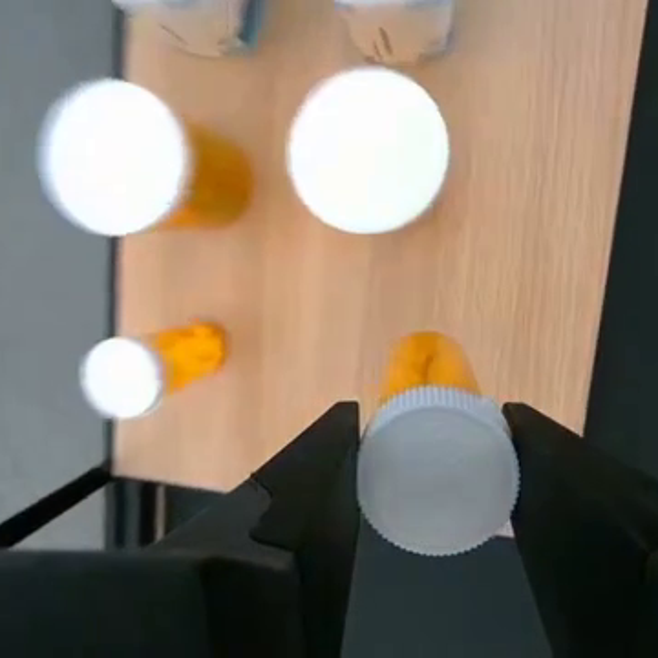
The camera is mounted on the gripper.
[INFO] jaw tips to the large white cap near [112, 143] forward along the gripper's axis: 84mm
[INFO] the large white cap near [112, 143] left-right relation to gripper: left
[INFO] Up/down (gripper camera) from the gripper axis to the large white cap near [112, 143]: up
